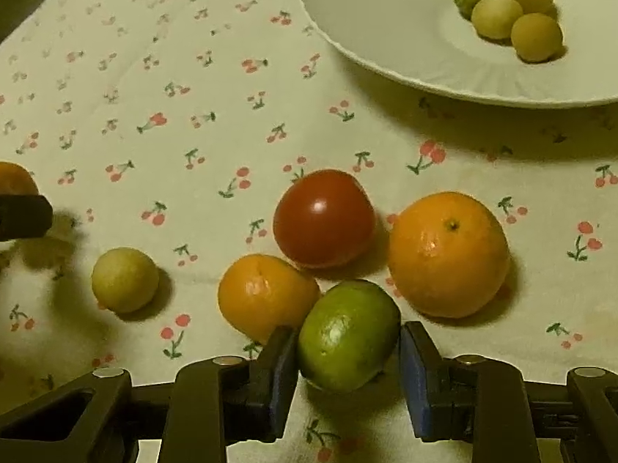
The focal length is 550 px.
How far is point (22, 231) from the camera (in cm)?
19.4
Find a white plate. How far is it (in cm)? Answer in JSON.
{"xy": [387, 7], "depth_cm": 28.5}
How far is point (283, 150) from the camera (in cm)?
25.0
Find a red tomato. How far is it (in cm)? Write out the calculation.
Position in the image: (325, 217)
Endpoints: (278, 244), (368, 199)
Size in pixels = √((368 − 278)² + (244 − 199)²) = 101 px
Actual size ≈ 3.6 cm
Distance = focal length × actual size ÷ size in pixels = 550 × 3.6 ÷ 101 = 19.6 cm
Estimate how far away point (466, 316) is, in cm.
18.5
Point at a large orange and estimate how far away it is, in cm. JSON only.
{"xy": [449, 254], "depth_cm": 17.0}
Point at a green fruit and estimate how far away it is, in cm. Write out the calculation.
Position in the image: (348, 333)
Endpoints: (318, 387), (378, 286)
Size in pixels = √((378 − 318)² + (387 − 286)²) = 117 px
Actual size ≈ 3.0 cm
Distance = focal length × actual size ÷ size in pixels = 550 × 3.0 ÷ 117 = 14.1 cm
